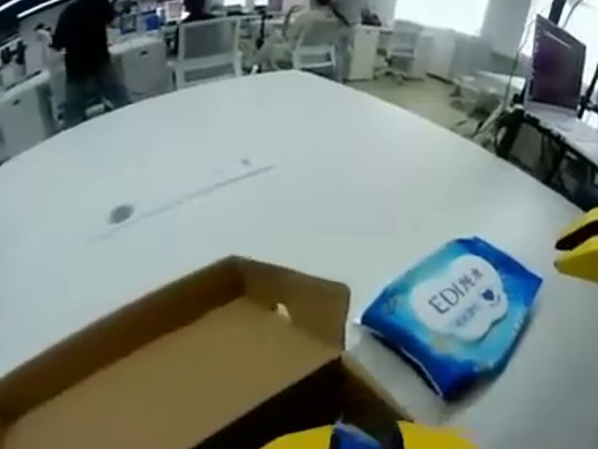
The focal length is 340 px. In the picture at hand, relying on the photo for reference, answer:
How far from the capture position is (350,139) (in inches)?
24.45

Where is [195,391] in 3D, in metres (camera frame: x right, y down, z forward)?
(-0.069, 0.098, 0.182)

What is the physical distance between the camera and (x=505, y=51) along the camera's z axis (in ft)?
11.024

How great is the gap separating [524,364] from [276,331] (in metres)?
0.242

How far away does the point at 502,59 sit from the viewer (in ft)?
11.081

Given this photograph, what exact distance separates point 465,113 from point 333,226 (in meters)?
2.323

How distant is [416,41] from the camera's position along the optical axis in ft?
13.232

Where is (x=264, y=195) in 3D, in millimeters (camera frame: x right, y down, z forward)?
(-48, -41, 462)

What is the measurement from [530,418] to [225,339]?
272 mm

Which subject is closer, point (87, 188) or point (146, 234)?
point (146, 234)

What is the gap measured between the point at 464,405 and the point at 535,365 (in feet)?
0.323

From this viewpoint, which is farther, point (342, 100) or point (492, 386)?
point (342, 100)

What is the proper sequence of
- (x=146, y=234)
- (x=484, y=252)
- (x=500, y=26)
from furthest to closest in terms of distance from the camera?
(x=500, y=26) → (x=146, y=234) → (x=484, y=252)

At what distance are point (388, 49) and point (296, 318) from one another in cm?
465.5

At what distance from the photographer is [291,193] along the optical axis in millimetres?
467

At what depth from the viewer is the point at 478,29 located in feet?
11.581

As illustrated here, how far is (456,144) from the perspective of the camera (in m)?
0.656

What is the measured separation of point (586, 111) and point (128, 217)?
184.5 centimetres

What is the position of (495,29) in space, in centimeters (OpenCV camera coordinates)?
(238.8, -277.7, 335.3)

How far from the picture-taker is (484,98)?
204.1 cm

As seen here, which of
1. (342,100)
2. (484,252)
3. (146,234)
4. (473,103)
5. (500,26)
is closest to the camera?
(484,252)

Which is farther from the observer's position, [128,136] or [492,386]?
[128,136]

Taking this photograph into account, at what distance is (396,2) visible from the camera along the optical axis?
13.750 ft
